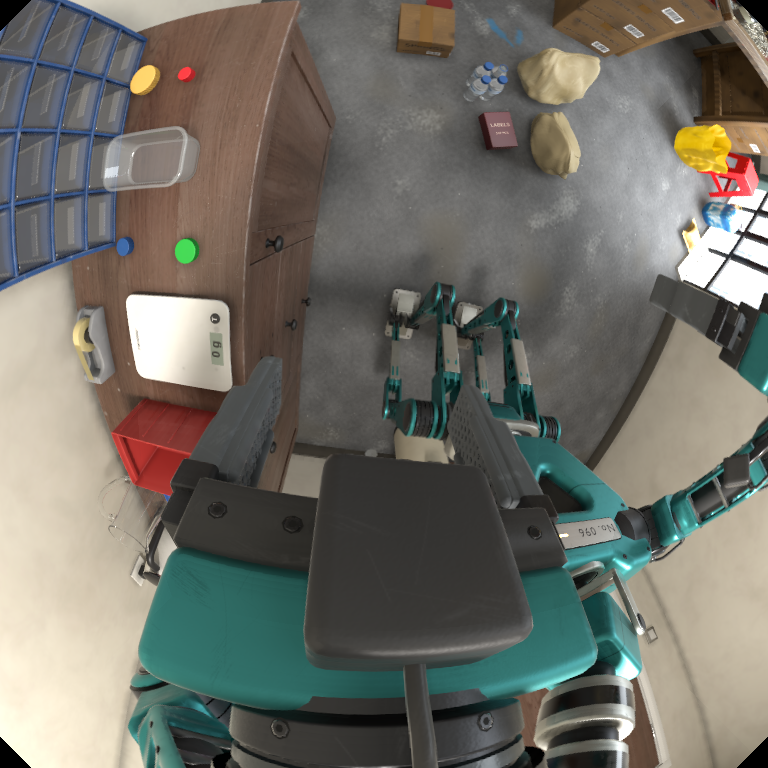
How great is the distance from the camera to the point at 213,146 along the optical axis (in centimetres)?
31.9

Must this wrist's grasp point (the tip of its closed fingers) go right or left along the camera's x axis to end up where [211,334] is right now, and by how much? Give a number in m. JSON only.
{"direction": "left", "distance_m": 0.275}

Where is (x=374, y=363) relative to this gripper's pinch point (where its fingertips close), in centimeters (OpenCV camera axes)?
(-3.6, -9.8, 126.1)

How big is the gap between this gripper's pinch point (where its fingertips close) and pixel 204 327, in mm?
421

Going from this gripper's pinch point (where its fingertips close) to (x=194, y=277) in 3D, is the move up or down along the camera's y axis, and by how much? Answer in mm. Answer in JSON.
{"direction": "up", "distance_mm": 177}

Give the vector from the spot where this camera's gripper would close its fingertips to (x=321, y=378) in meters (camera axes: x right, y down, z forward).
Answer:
(-0.285, -0.031, 1.290)

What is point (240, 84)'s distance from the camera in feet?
0.887

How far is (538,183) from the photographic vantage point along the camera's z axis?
1006 millimetres

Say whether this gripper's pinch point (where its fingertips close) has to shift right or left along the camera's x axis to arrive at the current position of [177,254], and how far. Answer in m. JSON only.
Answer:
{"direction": "left", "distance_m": 0.315}

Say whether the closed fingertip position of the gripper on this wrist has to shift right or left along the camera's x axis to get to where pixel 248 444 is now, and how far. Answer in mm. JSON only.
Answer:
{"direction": "left", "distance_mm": 37}

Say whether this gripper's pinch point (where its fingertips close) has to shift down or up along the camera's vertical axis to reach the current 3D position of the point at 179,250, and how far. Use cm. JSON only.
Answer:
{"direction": "up", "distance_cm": 21.2}

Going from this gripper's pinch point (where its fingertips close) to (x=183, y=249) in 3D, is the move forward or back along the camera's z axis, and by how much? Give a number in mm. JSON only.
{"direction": "forward", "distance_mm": 227}

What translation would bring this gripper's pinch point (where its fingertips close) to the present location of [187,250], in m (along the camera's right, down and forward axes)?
(-0.295, -0.210, 0.229)

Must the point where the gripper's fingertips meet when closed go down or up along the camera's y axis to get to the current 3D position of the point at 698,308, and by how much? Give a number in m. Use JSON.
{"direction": "up", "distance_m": 0.062}

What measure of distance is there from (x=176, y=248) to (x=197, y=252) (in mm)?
38

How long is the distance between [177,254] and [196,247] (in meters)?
0.035

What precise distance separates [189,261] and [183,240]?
0.036m

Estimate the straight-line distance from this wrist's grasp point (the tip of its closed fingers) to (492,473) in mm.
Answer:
75

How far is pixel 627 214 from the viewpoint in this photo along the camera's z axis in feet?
3.405

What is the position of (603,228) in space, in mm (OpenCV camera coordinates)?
(1023, -725, 1088)
